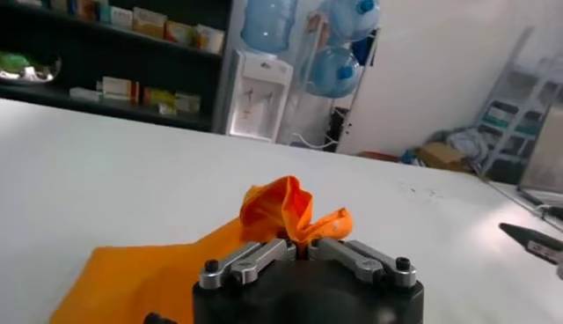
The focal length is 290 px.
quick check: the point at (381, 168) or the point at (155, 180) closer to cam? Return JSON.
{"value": "point at (155, 180)"}
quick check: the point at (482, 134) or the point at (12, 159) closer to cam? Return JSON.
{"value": "point at (12, 159)"}
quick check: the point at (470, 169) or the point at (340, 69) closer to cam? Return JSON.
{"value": "point at (340, 69)"}
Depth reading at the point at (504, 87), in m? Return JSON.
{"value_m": 2.37}
